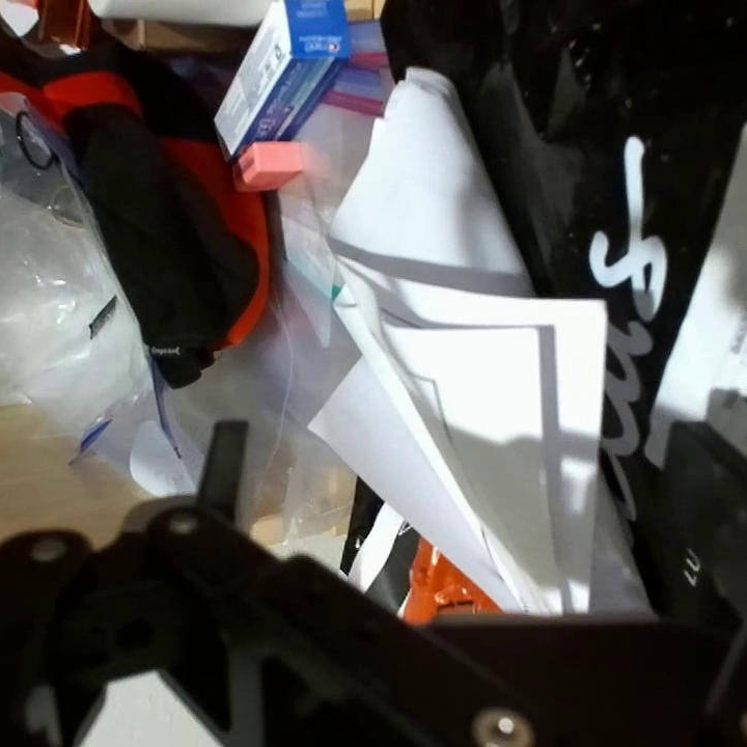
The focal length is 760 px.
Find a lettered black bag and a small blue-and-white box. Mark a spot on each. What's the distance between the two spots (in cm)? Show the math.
Lettered black bag: pixel (688, 206), depth ≈ 19.0 cm
Small blue-and-white box: pixel (280, 83), depth ≈ 35.4 cm
Gap in the image plane ≈ 14.5 cm
Depth gap = 35.4 − 19.0 = 16.4 cm
Distance = √(gap in the image plane² + depth gap²) = √(14.5² + 16.4²) = 21.9 cm
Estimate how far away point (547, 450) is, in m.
0.17
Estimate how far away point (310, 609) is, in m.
0.09
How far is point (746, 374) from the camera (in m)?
0.18
